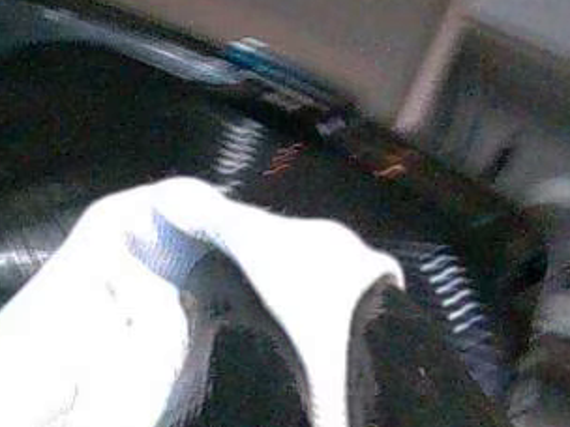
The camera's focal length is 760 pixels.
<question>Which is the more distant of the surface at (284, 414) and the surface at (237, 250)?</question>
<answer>The surface at (237, 250)</answer>
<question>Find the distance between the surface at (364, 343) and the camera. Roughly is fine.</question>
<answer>72 mm</answer>
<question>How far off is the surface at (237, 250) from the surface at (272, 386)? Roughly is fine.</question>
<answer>29 mm</answer>
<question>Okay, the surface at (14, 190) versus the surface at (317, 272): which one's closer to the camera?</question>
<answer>The surface at (317, 272)</answer>
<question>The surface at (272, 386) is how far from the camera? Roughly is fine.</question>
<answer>67 mm</answer>
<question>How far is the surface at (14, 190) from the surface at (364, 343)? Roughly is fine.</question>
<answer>456 mm</answer>
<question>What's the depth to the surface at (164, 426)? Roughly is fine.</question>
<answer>66 mm</answer>
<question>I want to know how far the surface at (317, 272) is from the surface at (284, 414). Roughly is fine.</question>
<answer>24 mm</answer>
